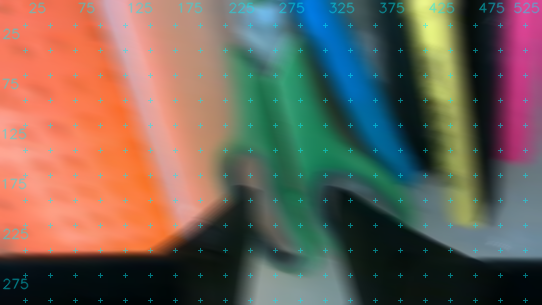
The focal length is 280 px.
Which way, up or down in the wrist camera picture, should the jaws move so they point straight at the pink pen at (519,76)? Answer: up
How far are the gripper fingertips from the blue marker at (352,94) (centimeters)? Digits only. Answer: 4.8
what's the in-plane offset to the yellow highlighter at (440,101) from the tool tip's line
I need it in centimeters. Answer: 4.1 to the right and 4.2 up
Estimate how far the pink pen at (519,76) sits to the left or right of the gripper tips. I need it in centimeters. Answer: 6.5 to the right
